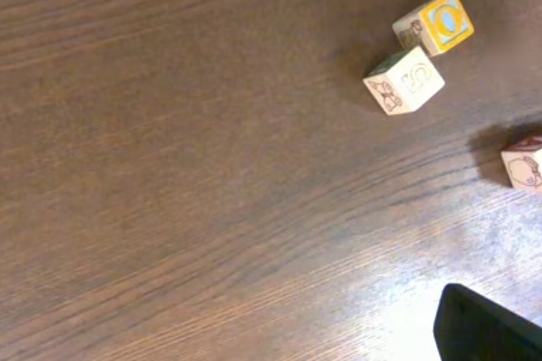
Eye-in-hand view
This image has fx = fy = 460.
<question>In the camera image, which side of the pale tan block near x=405, y=81 is the hand on: right or left?</question>
<answer>left</answer>
<question>Would the yellow-faced cube near x=436, y=27 be too far for the gripper if its fingertips can move just 60 cm?</question>
<answer>nope</answer>
